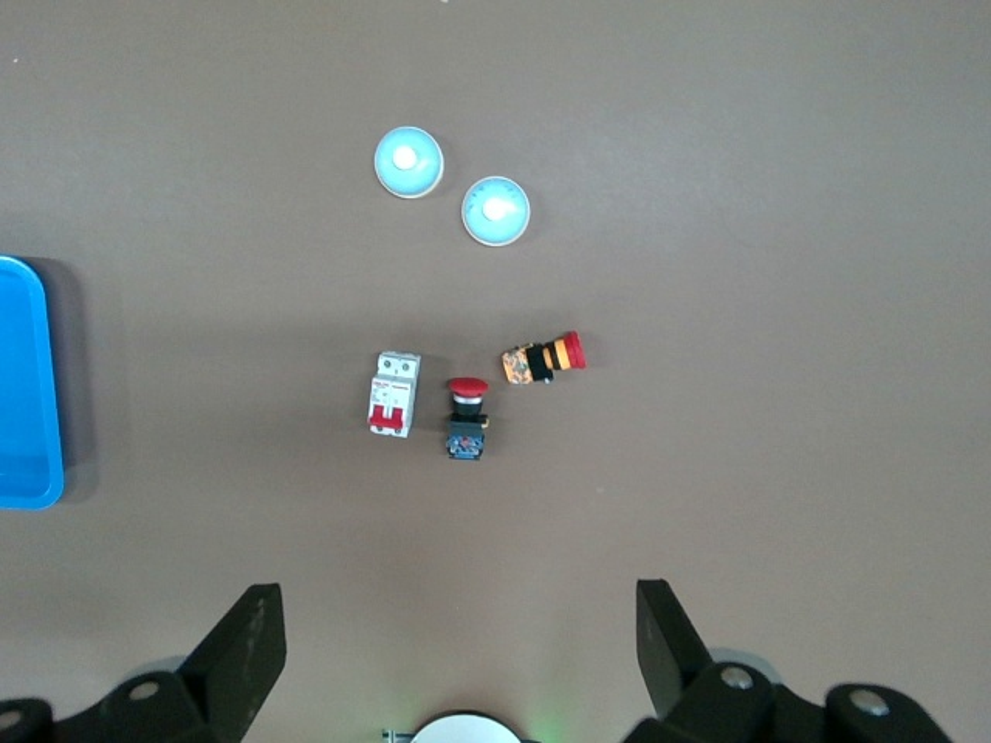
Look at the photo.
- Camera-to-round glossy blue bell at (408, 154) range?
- Around 0.527 metres.
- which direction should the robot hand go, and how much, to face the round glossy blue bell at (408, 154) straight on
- Jog 0.066 metres to the left and 0.210 metres up.
